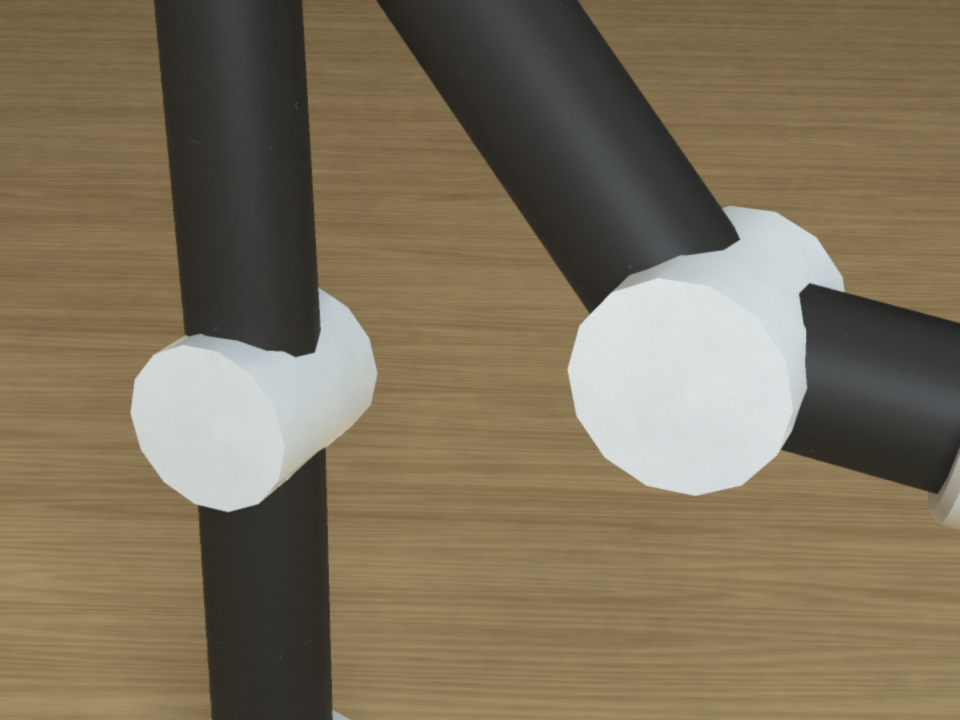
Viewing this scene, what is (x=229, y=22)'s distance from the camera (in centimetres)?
50.0

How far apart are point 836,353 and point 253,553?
24.4cm

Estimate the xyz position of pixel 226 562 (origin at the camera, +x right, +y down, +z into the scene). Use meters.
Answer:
(-0.093, 0.074, 0.580)

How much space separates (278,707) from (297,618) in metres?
0.04

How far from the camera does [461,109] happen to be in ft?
1.48

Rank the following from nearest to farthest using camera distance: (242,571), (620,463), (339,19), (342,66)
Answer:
(620,463)
(242,571)
(342,66)
(339,19)

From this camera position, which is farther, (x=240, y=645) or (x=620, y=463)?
(x=240, y=645)

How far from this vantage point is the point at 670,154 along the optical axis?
44.1 centimetres

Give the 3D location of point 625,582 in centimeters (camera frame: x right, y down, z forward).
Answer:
(7.6, 11.7, 83.1)

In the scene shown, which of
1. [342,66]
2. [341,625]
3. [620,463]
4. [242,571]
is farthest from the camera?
[342,66]

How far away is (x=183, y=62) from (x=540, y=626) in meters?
0.39

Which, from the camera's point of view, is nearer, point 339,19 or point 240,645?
point 240,645

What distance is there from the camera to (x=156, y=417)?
0.55 m

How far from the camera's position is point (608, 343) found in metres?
0.43

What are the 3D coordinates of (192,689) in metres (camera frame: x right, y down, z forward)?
(-0.134, 0.154, 0.738)

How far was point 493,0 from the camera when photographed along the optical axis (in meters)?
0.44

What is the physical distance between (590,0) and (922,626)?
1.62 m

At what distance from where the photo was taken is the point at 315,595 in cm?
59.5

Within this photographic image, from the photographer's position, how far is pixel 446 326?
114.8cm

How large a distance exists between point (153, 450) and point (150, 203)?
2.857 feet

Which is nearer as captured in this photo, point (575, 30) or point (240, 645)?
point (575, 30)

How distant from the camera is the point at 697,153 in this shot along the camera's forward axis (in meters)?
1.57

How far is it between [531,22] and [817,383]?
0.13m
